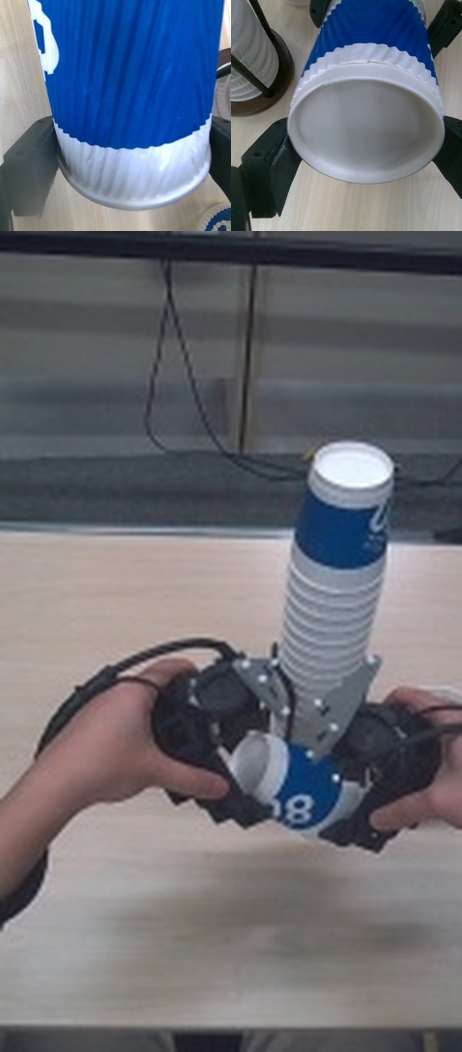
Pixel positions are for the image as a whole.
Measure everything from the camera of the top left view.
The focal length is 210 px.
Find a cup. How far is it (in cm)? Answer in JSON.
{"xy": [131, 96], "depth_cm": 5.7}
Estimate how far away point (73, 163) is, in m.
0.076
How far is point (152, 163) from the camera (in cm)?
6.7
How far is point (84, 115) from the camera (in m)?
0.063
